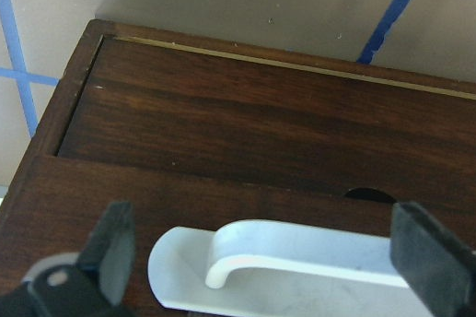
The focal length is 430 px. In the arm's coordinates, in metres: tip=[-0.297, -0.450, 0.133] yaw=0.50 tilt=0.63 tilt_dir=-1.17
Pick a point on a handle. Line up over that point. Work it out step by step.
Handle: at (265, 247)
Where the gripper would land: (262, 202)
Offset right in the picture ~ 0.002 m
Offset up in the picture ~ 0.002 m
Picture right, in the arm's axes = (cos(yaw), sin(yaw)) = (cos(0.50), sin(0.50)) = (0.878, 0.479)
Picture up, in the arm's axes = (-sin(yaw), cos(yaw)) = (-0.479, 0.878)
Move = offset right * picture right + offset up * picture up = 0.002 * (0.878, 0.479) + 0.002 * (-0.479, 0.878) = (0.001, 0.003) m
New position = tip + move = (-0.297, -0.450) + (0.001, 0.003) = (-0.296, -0.447) m
Length of the move = sqrt(0.001**2 + 0.003**2) = 0.003 m
Lined up to begin with (within 0.02 m)? 0.003 < 0.02, so yes
